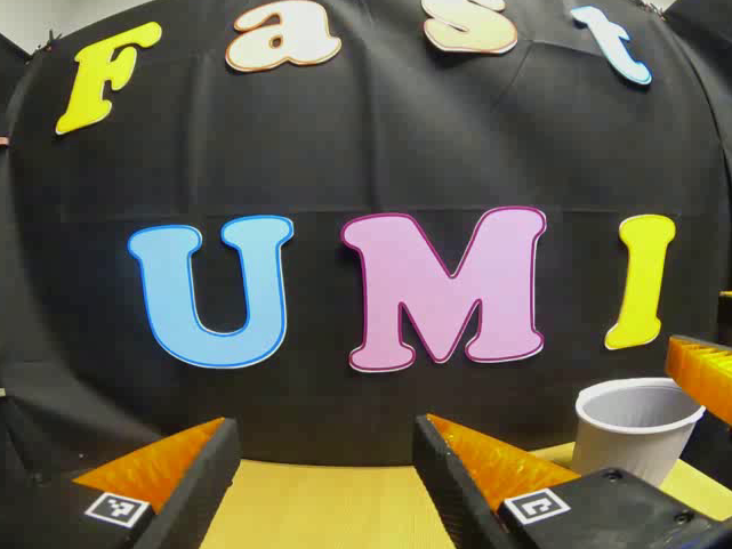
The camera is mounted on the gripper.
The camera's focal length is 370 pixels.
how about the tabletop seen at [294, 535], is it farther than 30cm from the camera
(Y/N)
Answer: Y
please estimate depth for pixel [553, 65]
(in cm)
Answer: 58.6cm
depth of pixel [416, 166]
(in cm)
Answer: 60.3cm
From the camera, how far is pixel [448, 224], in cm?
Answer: 61.8cm
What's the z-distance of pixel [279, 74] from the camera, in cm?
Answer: 57.5cm
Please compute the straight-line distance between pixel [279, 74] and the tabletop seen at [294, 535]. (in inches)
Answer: 37.1in
